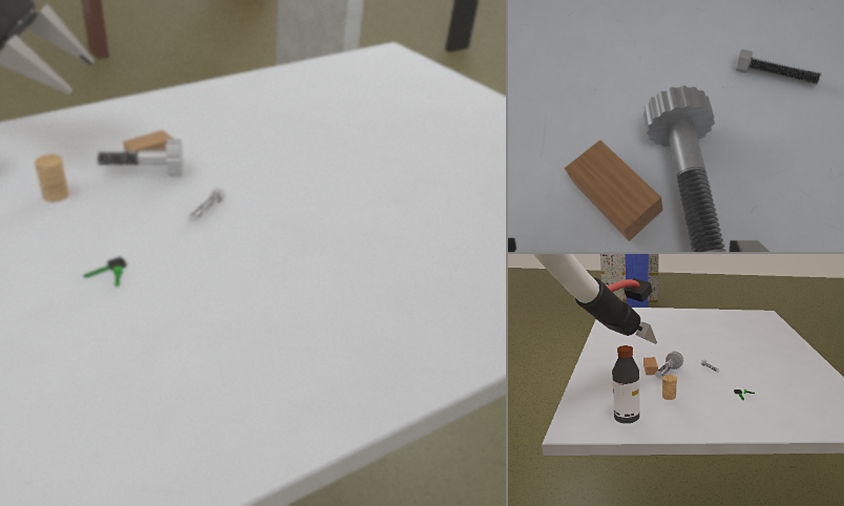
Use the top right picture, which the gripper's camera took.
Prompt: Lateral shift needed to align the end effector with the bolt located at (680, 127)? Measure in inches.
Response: 1.1 inches to the right

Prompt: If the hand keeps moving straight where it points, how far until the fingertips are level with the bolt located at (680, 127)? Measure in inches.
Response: 5.2 inches

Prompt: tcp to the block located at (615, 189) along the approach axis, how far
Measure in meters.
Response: 0.110 meters

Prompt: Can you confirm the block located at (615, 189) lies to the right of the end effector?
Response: no

